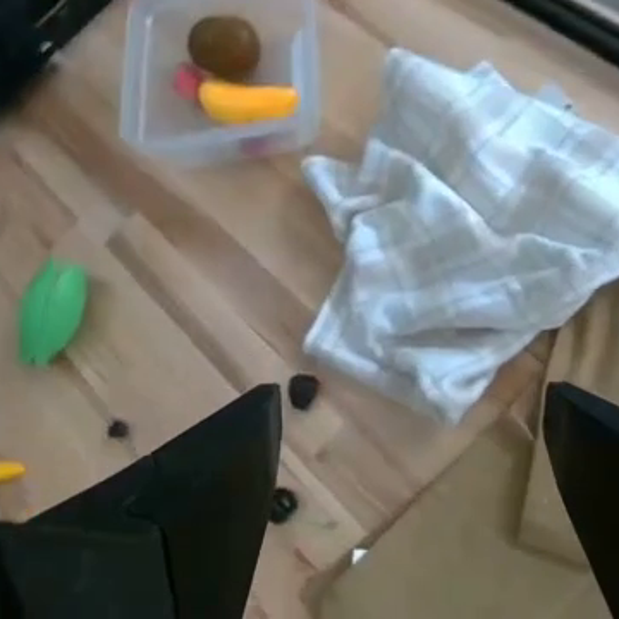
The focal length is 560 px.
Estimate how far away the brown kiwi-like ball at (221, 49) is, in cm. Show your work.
Actual size ~ 6.6 cm
Edges: (188, 49), (260, 49)
Size in pixels = 260 - 188 = 72 px
Distance = focal length * actual size / size in pixels = 560 * 6.6 / 72 = 51.3 cm
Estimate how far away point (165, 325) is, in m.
0.474
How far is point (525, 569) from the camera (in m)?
0.371
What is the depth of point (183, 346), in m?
0.465
